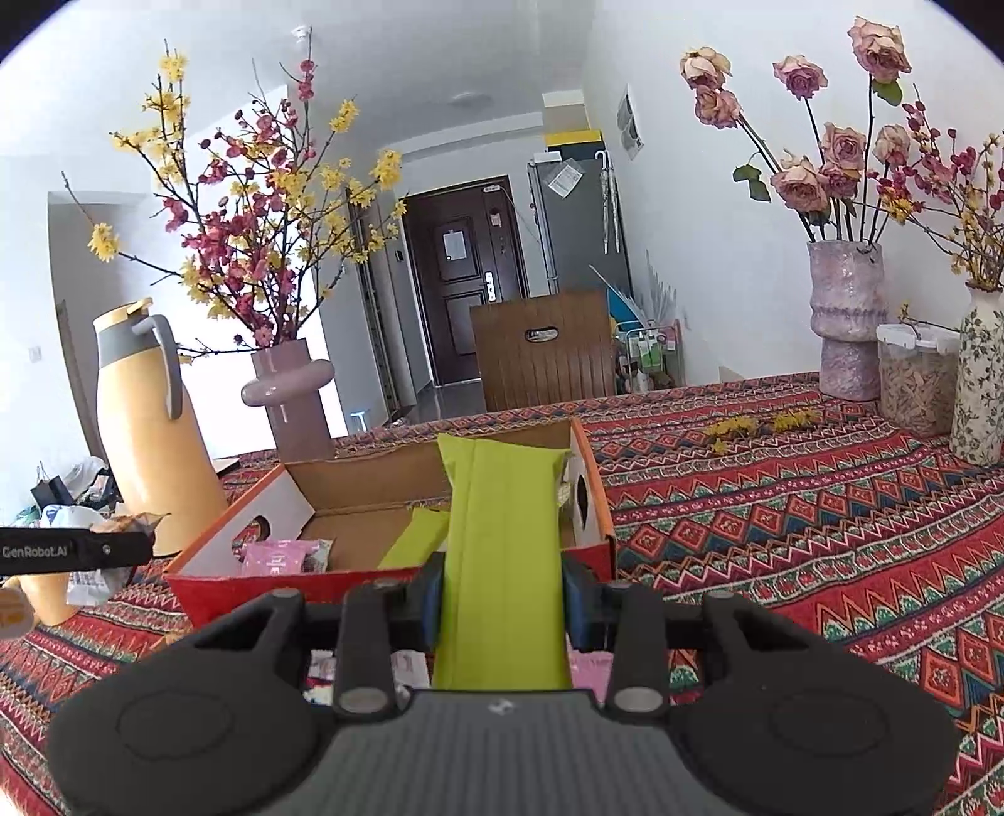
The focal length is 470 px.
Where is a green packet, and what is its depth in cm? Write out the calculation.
Position in the image: (502, 552)
Edges: (445, 562), (560, 564)
Apparent size = sqrt((560 - 445)^2 + (564 - 562)^2) = 115 px
True size ≈ 3.0 cm
Distance = focal length * true size / apparent size = 470 * 3.0 / 115 = 12.3 cm
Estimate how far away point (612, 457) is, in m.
0.526
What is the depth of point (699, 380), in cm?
181.6
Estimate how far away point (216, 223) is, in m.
0.451
